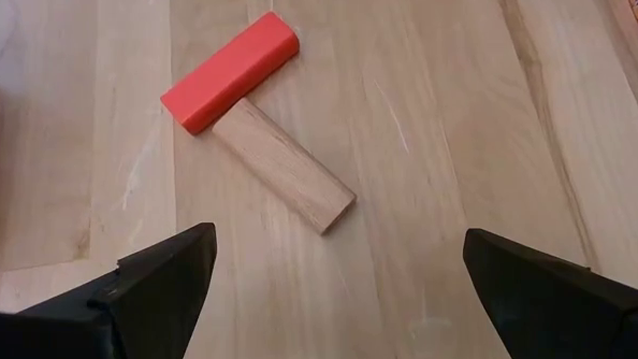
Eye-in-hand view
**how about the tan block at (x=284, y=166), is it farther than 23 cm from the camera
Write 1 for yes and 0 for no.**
0

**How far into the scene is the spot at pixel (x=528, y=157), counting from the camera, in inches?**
6.8

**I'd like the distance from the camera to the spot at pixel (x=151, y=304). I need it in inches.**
2.8

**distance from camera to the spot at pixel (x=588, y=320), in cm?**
6.5

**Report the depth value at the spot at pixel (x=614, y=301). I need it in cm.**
6.2

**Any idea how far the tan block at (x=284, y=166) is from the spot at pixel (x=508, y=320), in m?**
0.115

